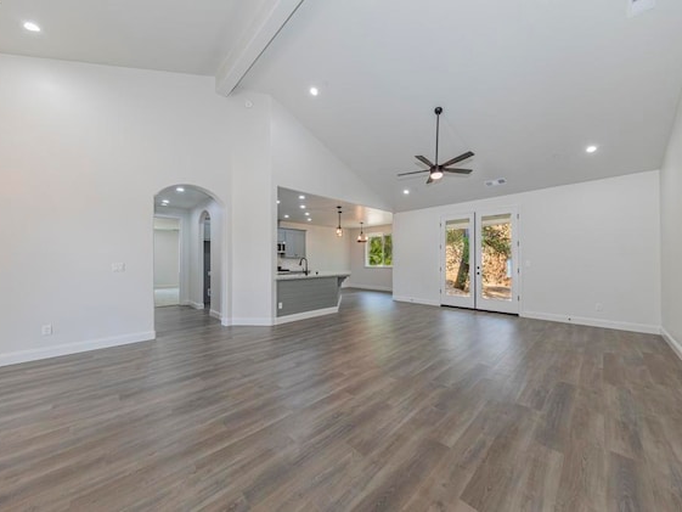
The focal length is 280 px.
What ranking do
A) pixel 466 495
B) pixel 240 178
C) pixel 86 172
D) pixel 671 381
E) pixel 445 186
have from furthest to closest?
pixel 445 186 > pixel 240 178 > pixel 86 172 > pixel 671 381 > pixel 466 495

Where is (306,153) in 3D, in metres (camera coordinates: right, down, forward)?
(-0.71, -2.20, 6.13)

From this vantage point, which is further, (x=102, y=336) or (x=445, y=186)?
(x=445, y=186)

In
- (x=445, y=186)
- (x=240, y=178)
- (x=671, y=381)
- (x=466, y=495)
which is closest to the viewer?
(x=466, y=495)

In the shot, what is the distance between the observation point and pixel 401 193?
25.0 ft

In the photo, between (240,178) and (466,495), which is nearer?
(466,495)

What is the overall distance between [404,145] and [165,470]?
582 centimetres

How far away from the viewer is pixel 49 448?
6.75 feet

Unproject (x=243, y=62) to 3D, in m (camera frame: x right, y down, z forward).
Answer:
(-1.38, -2.78, 4.13)

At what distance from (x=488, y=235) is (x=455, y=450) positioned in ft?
19.8

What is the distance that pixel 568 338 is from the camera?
451 cm

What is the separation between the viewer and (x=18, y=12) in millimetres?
3172

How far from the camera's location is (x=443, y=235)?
7.71 meters

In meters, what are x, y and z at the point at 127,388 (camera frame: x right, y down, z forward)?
(-2.14, 1.33, 2.94)

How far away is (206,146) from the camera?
5080 mm

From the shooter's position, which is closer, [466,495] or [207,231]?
[466,495]

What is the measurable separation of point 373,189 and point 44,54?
6.16 m

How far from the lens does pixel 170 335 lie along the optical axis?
4897 millimetres

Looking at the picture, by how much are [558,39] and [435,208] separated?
4807mm

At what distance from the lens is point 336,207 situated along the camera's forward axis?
26.0 ft

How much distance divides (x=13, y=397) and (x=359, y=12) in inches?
219

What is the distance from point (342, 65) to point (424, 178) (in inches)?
123

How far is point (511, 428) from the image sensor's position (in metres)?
2.16
